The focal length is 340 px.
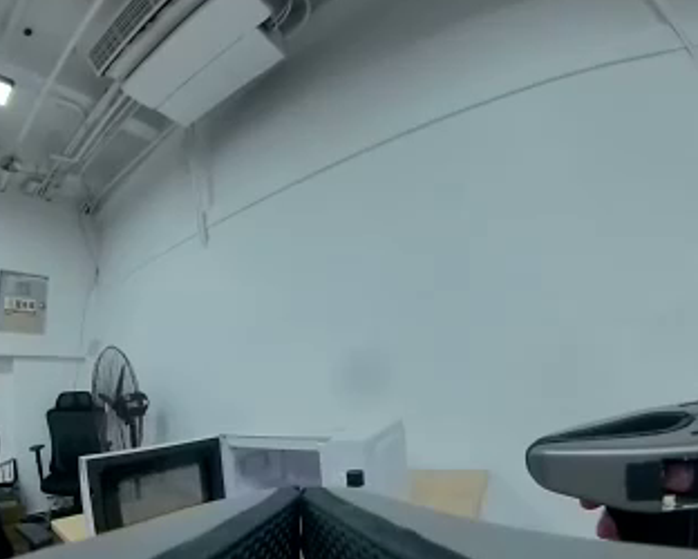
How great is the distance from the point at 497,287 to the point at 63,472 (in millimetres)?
3191

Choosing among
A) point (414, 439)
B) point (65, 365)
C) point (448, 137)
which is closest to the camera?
point (414, 439)

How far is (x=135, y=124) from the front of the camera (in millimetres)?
2243

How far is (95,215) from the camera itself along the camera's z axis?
9.485 ft

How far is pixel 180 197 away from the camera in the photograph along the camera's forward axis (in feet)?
7.362

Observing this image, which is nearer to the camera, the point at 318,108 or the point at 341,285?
the point at 341,285

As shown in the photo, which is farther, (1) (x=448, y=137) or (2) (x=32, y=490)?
(2) (x=32, y=490)

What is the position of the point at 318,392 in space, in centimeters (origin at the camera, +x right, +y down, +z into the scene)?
(-12.7, 50.0, 143.6)

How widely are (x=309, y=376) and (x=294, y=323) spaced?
268 millimetres

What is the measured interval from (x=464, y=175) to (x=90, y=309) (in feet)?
10.611

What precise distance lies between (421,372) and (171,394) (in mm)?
1614

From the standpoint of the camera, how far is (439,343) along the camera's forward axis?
1.255m

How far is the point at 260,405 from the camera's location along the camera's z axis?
1562mm

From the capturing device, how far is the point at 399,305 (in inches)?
53.48

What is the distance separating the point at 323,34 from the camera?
1900mm

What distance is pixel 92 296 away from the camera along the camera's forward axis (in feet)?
8.807

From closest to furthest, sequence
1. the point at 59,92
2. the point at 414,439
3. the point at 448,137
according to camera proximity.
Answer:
1. the point at 414,439
2. the point at 448,137
3. the point at 59,92

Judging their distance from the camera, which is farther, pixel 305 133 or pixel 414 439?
pixel 305 133

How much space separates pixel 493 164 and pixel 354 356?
3.127 ft

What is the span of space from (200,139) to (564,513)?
290.7 centimetres

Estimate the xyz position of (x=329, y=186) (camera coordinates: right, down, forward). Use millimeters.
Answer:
(-86, -453, 1636)

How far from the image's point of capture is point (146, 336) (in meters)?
2.147

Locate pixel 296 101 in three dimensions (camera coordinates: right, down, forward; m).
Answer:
(-0.279, -1.045, 1.874)
